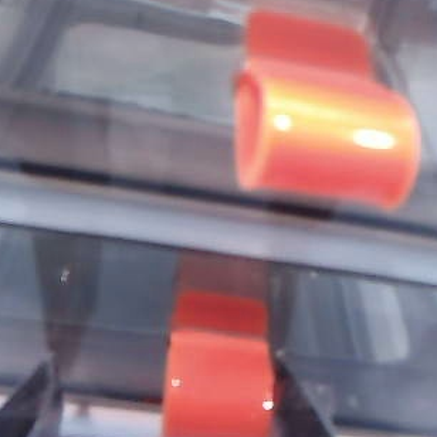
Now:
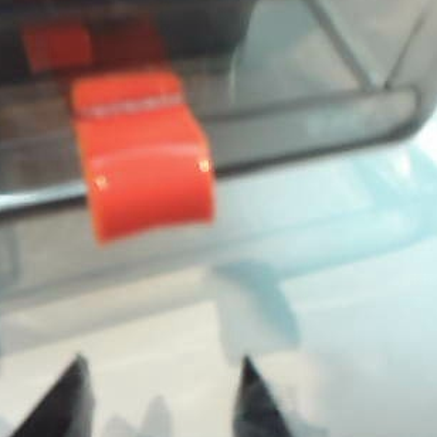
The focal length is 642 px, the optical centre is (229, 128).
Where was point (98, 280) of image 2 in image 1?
out of view
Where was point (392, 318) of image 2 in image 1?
out of view
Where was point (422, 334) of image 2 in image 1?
out of view
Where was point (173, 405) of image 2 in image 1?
out of view
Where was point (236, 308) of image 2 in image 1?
out of view
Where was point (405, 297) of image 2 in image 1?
out of view
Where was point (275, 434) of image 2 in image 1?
on the gripper
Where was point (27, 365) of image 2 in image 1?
out of view
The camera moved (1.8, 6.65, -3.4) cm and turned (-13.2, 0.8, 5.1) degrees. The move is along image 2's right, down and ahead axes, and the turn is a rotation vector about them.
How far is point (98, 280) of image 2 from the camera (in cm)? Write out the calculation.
Match in image 1: out of view, so can't triangulate
Depth ≈ 16.1 cm
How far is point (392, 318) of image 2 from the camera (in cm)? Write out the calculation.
Match in image 1: out of view, so can't triangulate
Depth ≈ 16.6 cm
